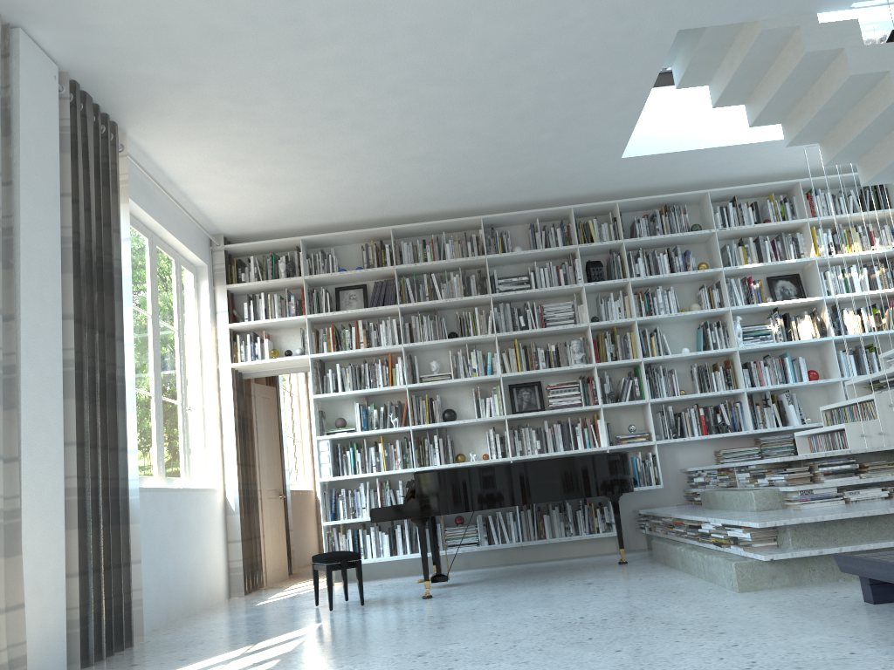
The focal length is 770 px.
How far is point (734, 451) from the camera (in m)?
6.846
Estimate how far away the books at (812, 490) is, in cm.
465.6
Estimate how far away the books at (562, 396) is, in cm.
699.2
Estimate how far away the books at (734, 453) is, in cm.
685.7
